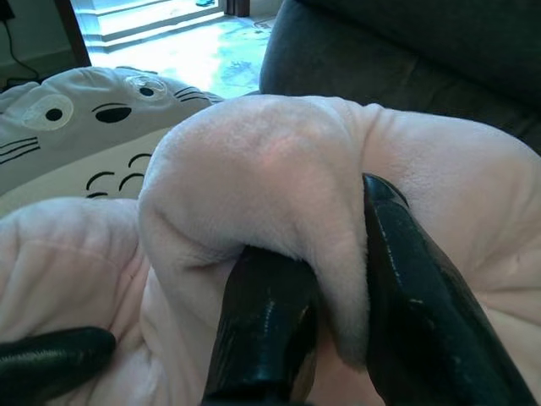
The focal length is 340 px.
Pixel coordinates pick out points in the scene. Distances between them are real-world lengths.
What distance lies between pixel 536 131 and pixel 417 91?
0.466 ft

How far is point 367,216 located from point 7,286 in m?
0.13

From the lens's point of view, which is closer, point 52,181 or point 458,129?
point 458,129

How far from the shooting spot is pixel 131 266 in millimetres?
150

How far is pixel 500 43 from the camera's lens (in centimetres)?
36.8

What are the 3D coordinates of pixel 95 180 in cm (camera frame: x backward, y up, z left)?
(-37.7, 1.6, 19.5)

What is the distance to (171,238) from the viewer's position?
75mm

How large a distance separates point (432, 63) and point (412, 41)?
1.46 inches

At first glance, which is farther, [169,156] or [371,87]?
[371,87]

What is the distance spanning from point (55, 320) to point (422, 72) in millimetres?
473

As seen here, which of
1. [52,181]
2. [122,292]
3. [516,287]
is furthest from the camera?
[52,181]

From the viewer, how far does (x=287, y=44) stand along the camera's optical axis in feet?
1.82

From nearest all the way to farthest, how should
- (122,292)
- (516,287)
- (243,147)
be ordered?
(243,147) → (516,287) → (122,292)

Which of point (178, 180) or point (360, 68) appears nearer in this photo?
point (178, 180)

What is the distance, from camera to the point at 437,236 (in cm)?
9.1

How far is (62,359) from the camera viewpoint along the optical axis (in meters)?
0.12

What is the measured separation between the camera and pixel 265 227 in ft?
0.21

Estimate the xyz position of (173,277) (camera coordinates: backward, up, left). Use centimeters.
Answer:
(-7.9, -1.9, 2.3)

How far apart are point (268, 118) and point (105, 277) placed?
0.359 feet

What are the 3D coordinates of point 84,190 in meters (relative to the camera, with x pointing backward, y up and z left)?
(-0.367, 0.004, 0.202)

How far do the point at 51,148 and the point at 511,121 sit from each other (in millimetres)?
531

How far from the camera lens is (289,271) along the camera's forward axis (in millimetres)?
60

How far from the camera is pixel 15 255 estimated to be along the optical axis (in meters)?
0.12
